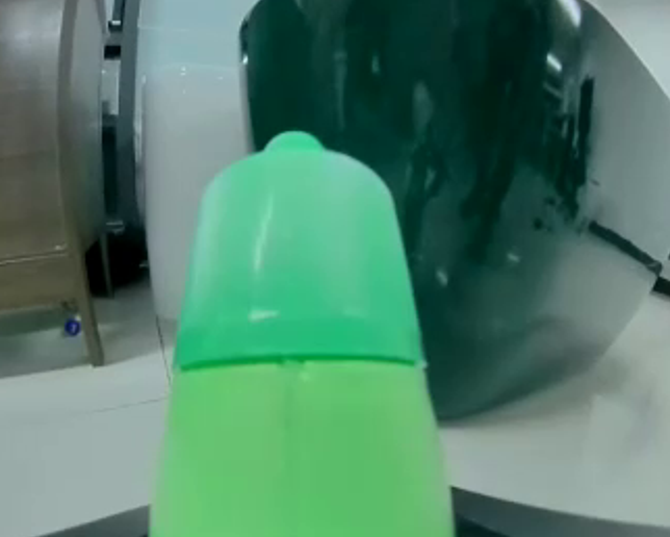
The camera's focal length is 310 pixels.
<question>How far would I have to move to get from point column 40, row 132 to the dark green tub at column 485, row 146 in a straight line? A rough figure will do.</question>
<answer>About 56 cm.</answer>
<question>In this photo, does the dark green tub at column 485, row 146 lie less than 62 cm from the point the shot was taken from? True or false?</question>
<answer>True.</answer>
<question>Measure how far point column 558, row 388 and point column 86, row 161 are from each other. A rough figure will do.</question>
<answer>About 101 cm.</answer>
<question>Estimate depth: point column 40, row 132. A rough figure will do.</question>
<answer>About 33 cm.</answer>
<question>Based on this photo, what's the distance between point column 533, row 440 and point column 517, row 375? A rough figure will do.</question>
<answer>About 10 cm.</answer>
<question>what is distance of point column 517, row 375 to the camera
A rough figure will do.</question>
<answer>About 41 cm.</answer>
<question>Out of point column 577, row 190 and point column 125, row 50, which one is the farther away?</question>
<answer>Point column 125, row 50.</answer>
